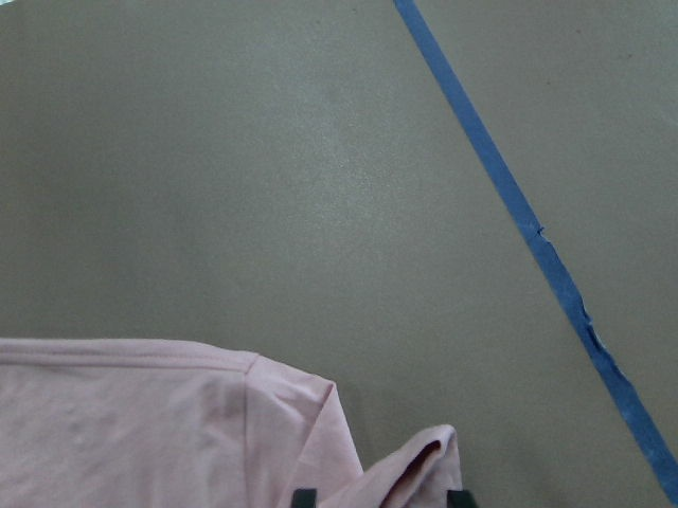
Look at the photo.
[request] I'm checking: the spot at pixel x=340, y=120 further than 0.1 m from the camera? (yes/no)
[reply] yes
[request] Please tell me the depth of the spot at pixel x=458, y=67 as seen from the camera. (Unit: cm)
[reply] 25 cm
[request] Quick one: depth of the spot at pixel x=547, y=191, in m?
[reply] 0.23 m
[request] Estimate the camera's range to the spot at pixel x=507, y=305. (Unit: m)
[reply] 0.21 m
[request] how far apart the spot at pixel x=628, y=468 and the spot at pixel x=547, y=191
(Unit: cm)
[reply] 12 cm
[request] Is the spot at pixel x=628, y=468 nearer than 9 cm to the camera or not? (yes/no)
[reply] no
